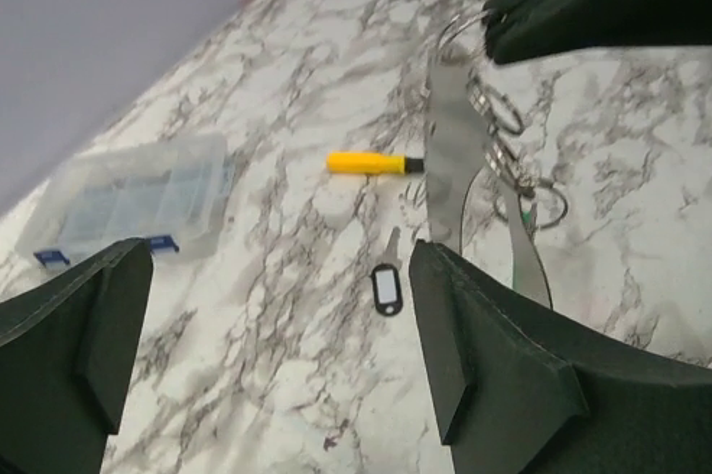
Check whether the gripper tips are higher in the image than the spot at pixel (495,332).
yes
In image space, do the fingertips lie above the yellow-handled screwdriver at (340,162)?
no
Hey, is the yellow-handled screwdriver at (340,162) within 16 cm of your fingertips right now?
no
